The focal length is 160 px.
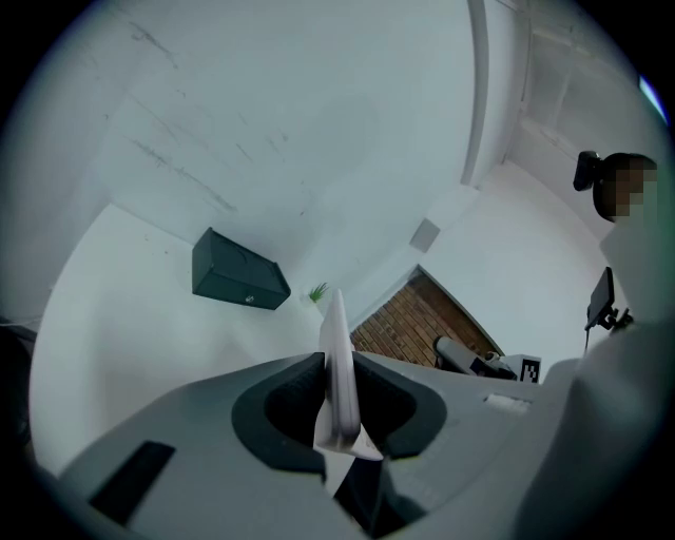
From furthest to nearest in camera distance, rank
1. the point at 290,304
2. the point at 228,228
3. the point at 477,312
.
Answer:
the point at 477,312, the point at 290,304, the point at 228,228

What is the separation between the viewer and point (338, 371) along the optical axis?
0.085 metres

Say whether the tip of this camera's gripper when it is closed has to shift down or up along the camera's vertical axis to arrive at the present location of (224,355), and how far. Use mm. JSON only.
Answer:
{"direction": "down", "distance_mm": 100}

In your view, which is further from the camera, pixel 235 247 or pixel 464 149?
pixel 464 149

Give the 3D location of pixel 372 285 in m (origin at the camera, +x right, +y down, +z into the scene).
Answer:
(0.265, 0.109, 1.183)

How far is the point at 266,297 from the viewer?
404 mm

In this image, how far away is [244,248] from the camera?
0.414 m

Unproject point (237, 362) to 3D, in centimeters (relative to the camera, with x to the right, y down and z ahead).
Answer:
(-18.8, 17.3, 24.7)

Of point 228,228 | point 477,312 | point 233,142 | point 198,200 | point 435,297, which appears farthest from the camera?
point 435,297

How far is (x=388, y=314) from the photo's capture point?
1.282 m

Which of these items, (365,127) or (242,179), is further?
(365,127)

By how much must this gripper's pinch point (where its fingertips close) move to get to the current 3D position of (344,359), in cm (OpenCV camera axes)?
(-0.4, 0.2, -1.8)

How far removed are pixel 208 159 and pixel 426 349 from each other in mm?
1542

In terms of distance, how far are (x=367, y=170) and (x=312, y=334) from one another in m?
0.628

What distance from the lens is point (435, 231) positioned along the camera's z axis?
0.999m

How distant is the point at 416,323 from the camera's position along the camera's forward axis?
1.177 m

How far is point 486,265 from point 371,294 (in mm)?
948

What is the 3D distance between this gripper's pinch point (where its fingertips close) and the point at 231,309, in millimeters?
333

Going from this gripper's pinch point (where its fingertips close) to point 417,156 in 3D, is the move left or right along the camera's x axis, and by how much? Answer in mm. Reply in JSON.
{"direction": "right", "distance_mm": 342}

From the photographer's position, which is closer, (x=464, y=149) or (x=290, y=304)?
(x=290, y=304)

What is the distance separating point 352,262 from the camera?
0.884 metres

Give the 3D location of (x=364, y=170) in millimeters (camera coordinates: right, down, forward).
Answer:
(92, -348, 493)

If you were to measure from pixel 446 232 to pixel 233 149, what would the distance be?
141.1cm

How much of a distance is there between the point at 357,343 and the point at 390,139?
1.376m

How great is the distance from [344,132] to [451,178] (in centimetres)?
99.3

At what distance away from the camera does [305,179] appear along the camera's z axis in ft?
1.342

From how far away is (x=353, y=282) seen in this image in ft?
3.540
